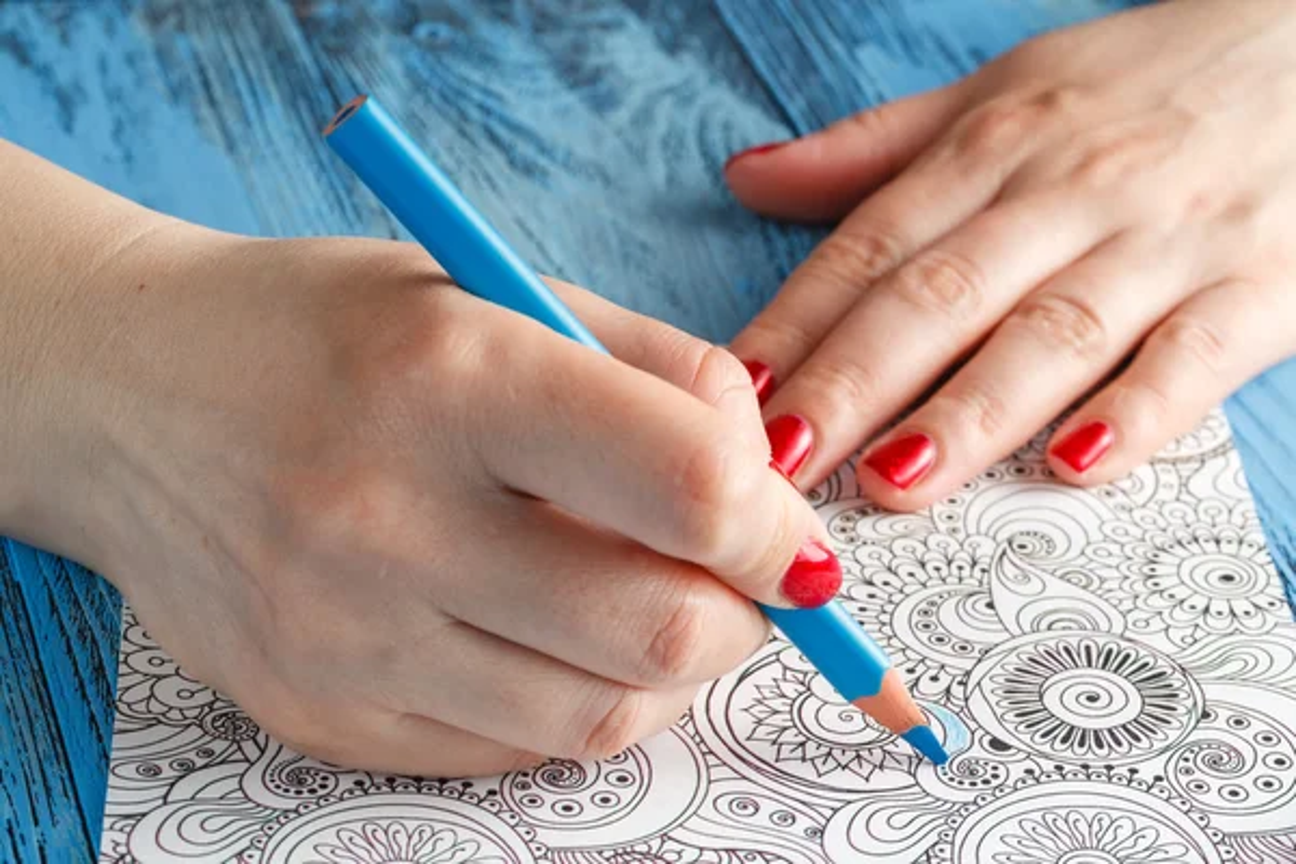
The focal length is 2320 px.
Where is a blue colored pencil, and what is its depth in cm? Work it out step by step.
Location: (538, 303)
Edges: (344, 109), (940, 763)
Span in the image = √((940 − 344)² + (763 − 109)²) = 885 px
Real span ≈ 15.5 cm
Distance from the camera = focal length × real span ÷ span in the image = 2320 × 15.5 ÷ 885 = 40.6 cm
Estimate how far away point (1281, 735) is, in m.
0.46
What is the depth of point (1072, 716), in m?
0.46
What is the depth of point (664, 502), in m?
0.39
